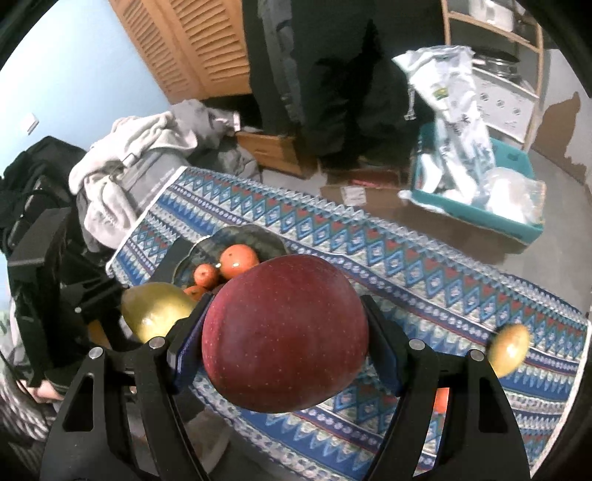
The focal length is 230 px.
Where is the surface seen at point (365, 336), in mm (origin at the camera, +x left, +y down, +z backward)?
(-33, 41, -86)

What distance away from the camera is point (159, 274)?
0.450 m

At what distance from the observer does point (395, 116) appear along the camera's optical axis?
44.0cm

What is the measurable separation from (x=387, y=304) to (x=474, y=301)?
145mm

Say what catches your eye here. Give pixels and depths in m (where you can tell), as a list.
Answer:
- yellow-green fruit [510,350]
- patterned cloth [407,266]: 0.306 m
- big red apple [285,333]: 0.073 m

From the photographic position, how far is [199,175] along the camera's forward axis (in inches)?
22.41

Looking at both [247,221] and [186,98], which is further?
[186,98]

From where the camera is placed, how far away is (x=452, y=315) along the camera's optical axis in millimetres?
257

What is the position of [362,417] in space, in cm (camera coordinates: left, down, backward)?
(-10.1, 23.9, -22.5)

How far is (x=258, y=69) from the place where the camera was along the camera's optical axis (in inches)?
19.37

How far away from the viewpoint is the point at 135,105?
844mm

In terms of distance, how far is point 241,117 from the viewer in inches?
37.39

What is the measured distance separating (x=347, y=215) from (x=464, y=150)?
11.99 inches

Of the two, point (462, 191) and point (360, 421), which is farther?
point (462, 191)

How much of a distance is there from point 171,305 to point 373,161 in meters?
0.814

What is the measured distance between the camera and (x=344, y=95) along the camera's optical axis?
445 millimetres

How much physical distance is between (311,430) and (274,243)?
30.2 centimetres
